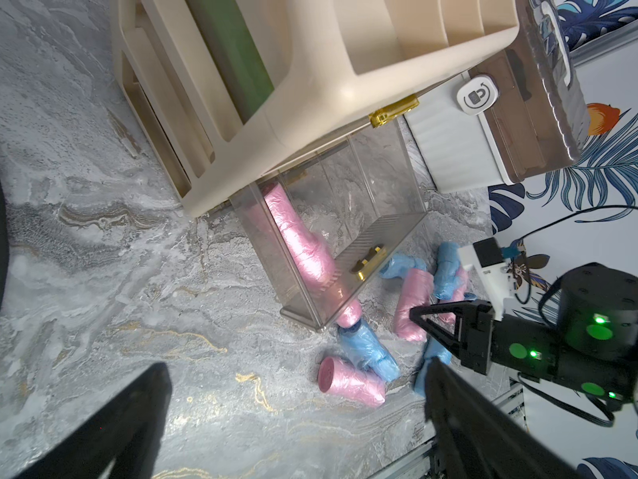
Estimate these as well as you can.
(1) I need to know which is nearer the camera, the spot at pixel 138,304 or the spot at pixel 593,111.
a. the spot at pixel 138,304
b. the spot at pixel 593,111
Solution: a. the spot at pixel 138,304
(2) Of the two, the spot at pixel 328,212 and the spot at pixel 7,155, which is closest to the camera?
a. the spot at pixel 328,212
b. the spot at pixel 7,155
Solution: b. the spot at pixel 7,155
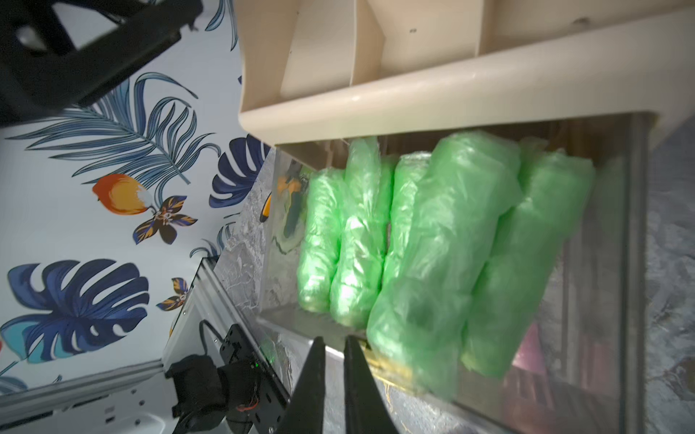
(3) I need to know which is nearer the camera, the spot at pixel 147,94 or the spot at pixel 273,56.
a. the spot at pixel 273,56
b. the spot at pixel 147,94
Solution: a. the spot at pixel 273,56
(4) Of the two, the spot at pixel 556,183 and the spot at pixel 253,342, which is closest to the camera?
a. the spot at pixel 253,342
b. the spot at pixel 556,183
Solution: b. the spot at pixel 556,183
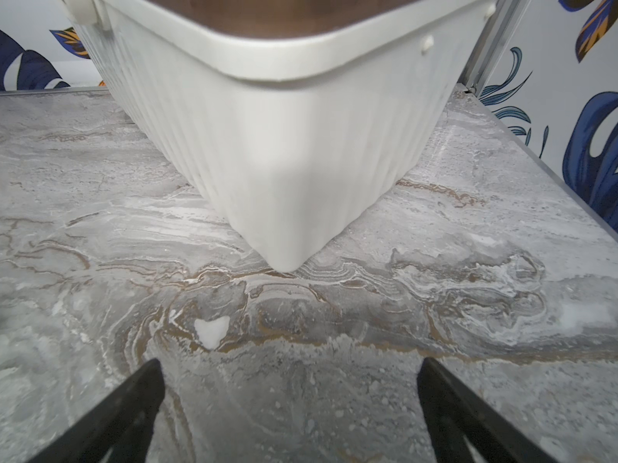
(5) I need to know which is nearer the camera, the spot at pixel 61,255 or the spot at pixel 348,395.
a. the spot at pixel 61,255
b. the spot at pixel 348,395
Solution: b. the spot at pixel 348,395
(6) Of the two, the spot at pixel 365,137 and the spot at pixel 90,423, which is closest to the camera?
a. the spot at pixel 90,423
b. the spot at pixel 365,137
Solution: a. the spot at pixel 90,423
